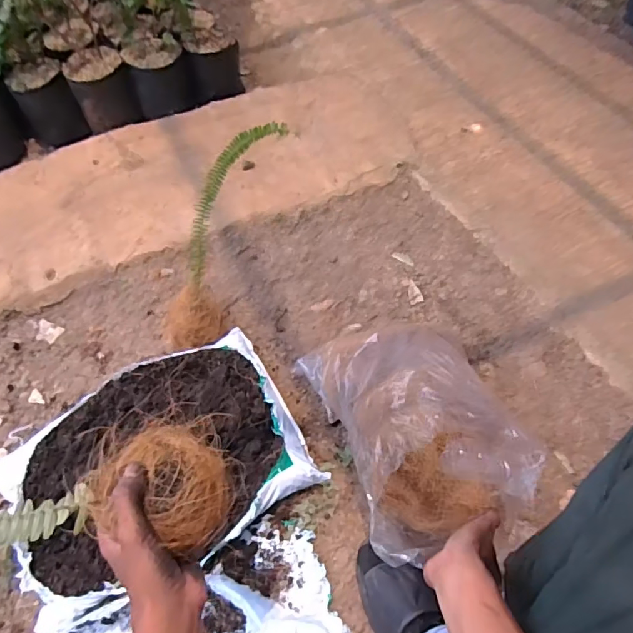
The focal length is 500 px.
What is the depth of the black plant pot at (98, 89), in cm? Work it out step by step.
Opposite edges: (83, 49), (121, 127)
Real span ≈ 22.8 cm
Apparent span = √((121 - 83)² + (127 - 49)²) = 87 px
Depth = focal length · real span / apparent span = 500 · 22.8 / 87 = 131.0 cm
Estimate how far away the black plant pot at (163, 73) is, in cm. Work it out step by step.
Opposite edges: (146, 38), (173, 115)
Real span ≈ 21.4 cm
Apparent span = √((173 - 146)² + (115 - 38)²) = 82 px
Depth = focal length · real span / apparent span = 500 · 21.4 / 82 = 130.5 cm
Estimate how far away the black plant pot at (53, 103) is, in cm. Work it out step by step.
Opposite edges: (27, 64), (67, 145)
Real span ≈ 23.8 cm
Apparent span = √((67 - 27)² + (145 - 64)²) = 90 px
Depth = focal length · real span / apparent span = 500 · 23.8 / 90 = 132.2 cm
